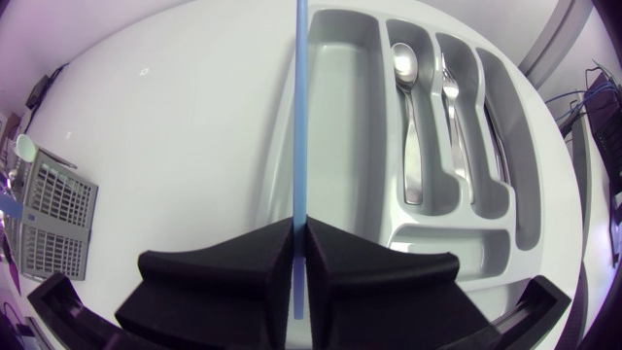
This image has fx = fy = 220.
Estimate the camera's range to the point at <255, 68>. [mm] 256
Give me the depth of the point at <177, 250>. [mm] 176
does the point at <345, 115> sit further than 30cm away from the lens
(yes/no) No
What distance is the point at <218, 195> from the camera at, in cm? 19.5
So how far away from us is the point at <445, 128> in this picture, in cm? 18.4
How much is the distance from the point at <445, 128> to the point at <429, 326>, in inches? 8.0
